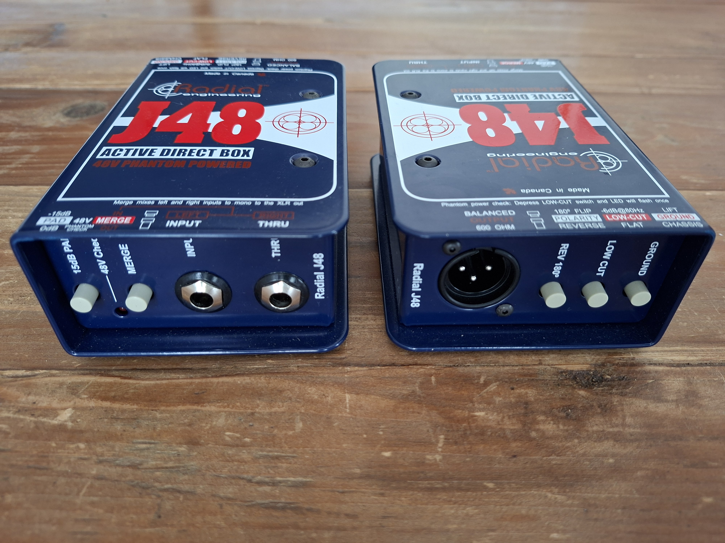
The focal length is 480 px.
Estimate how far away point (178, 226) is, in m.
0.157
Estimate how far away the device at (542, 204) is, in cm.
18.5
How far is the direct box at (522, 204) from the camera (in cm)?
18.5
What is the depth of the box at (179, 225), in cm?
18.1
